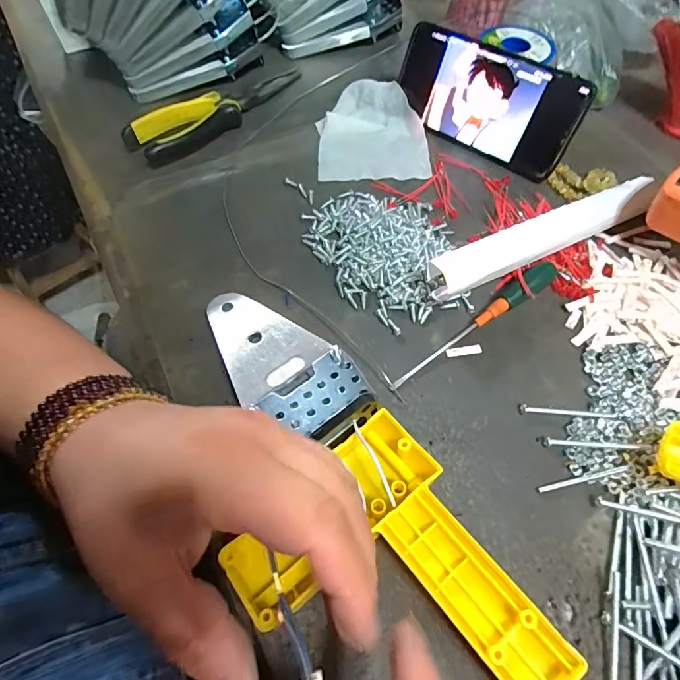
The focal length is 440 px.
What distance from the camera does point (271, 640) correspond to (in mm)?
223

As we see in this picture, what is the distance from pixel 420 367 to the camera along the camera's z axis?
28.9cm

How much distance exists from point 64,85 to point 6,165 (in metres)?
0.518

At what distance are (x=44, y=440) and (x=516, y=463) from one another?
23.8 cm

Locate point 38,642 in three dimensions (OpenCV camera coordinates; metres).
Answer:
(-0.108, 0.108, 0.159)

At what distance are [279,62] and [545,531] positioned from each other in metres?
0.498

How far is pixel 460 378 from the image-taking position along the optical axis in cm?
28.8

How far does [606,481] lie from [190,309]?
11.32 inches

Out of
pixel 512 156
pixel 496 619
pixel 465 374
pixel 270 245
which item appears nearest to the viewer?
pixel 496 619

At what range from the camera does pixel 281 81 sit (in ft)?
1.465

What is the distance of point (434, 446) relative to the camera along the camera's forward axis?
0.264 m

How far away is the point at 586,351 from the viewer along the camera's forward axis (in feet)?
0.966

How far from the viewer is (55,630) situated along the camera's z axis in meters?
0.164

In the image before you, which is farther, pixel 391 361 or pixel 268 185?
pixel 268 185

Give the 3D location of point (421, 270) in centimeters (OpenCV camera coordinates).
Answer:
(6.0, -5.1, 31.9)

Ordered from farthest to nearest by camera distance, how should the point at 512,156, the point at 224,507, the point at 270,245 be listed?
the point at 512,156 > the point at 270,245 > the point at 224,507

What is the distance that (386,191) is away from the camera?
36.8cm

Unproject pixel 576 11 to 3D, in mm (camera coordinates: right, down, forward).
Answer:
(225, -312, 410)

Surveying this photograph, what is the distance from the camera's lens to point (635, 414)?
268mm

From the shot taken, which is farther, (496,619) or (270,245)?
(270,245)

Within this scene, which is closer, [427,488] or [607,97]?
[427,488]

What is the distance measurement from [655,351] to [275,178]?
12.56 inches

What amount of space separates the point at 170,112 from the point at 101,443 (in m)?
0.345
